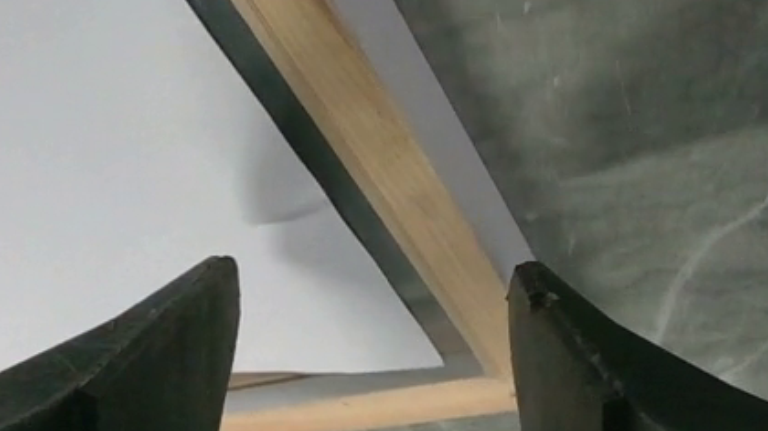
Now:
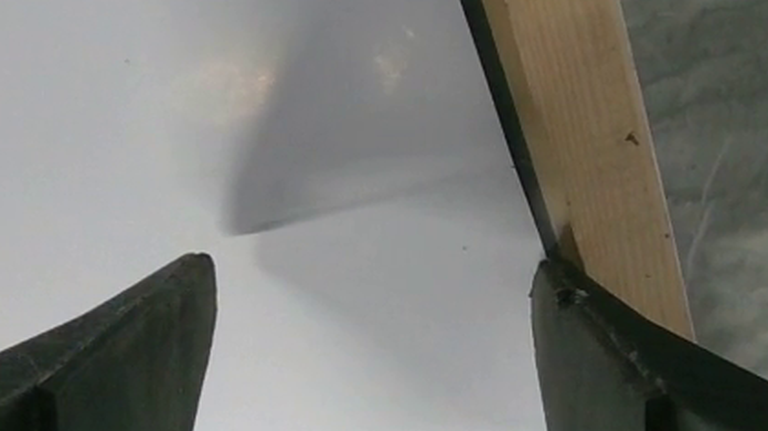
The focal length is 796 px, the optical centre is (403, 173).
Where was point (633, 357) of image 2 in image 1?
on the gripper
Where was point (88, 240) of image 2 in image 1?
out of view
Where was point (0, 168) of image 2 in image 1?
out of view
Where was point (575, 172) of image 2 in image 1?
moved
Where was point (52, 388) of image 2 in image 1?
on the gripper
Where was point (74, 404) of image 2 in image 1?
on the gripper
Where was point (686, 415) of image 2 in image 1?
on the gripper
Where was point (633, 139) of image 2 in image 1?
moved
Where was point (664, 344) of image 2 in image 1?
on the gripper
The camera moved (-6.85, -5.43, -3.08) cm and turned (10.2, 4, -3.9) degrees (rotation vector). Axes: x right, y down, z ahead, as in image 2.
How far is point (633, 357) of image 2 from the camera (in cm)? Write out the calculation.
Match in image 1: it moves with the camera, so can't triangulate
Depth by eye ≈ 9.3 cm
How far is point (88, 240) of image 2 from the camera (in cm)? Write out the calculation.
Match in image 1: out of view, so can't triangulate
Depth by eye ≈ 17.5 cm
